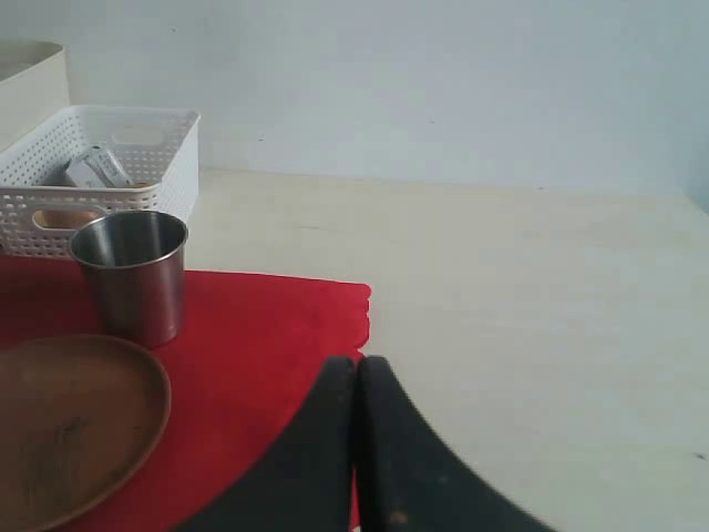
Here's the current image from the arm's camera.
If you measured the steel cup near (134,272) with a tape, what would you get along its longest side?
~9.3 cm.

From the camera, how far is the steel cup near (134,272)?
~35.2 cm.

What is the Euclidean distance between the white lattice basket near (175,177) and the round brown plate near (68,426)?
~24.1 cm.

Could you estimate how far the white lattice basket near (175,177) is from the camera?
~50.2 cm.

